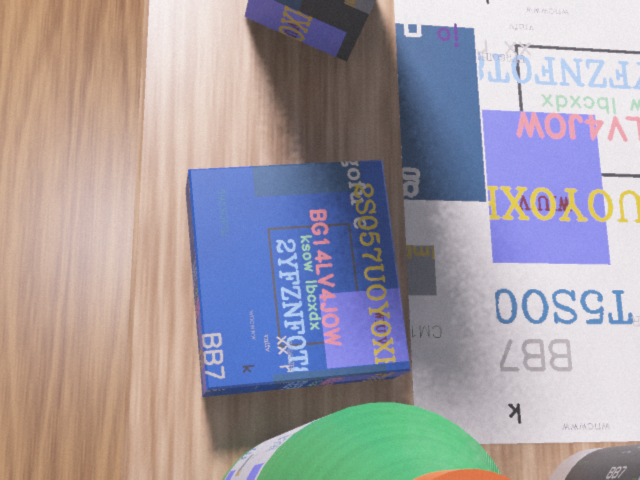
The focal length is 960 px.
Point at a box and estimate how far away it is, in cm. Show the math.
Position in the image: (294, 276)
Edge pixels: (285, 164), (306, 386)
Span in pixels = sqrt((306 - 285)^2 + (386 - 164)^2) = 223 px
Real span: about 8.1 cm
Distance = focal length * real span / span in pixels = 960 * 8.1 / 223 = 34.9 cm
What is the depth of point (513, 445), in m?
0.37
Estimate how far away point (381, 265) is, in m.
0.35
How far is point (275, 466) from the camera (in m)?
0.22
